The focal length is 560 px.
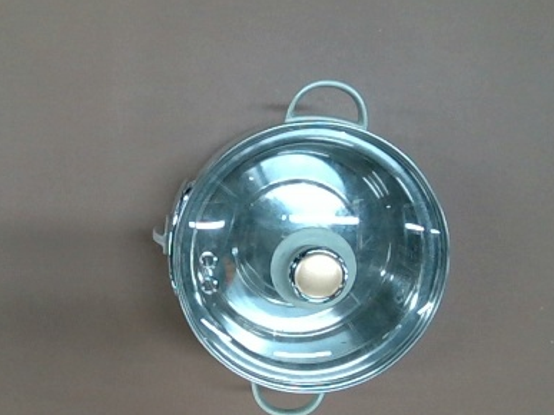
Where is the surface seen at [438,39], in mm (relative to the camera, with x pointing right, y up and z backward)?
(167, 174, -608)

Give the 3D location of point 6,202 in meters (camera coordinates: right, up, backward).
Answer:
(-0.297, 0.006, -0.583)

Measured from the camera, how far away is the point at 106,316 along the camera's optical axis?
603 millimetres

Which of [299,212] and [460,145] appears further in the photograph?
[460,145]

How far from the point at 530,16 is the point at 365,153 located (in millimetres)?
269

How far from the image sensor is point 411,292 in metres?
0.512

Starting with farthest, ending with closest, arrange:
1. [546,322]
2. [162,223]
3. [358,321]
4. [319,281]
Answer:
[546,322], [162,223], [358,321], [319,281]

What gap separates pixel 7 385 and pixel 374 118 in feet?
1.673

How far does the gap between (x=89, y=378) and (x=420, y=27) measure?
20.72 inches

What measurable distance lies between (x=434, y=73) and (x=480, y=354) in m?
0.316

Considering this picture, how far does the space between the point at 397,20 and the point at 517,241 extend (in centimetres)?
27.2

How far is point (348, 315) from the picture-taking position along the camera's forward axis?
1.848 ft

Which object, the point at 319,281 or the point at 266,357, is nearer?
the point at 319,281

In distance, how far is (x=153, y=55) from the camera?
585 mm

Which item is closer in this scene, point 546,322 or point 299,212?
point 299,212

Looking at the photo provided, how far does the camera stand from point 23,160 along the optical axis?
58.2 centimetres

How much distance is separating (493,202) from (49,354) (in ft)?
1.715

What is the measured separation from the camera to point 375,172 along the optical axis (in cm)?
50.8

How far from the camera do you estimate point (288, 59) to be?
23.51 inches

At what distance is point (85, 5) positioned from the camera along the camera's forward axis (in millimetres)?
574

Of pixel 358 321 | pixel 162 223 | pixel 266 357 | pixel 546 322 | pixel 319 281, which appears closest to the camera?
pixel 319 281

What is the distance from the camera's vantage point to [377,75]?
606 millimetres

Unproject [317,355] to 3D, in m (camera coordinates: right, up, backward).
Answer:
(0.038, -0.142, -0.528)
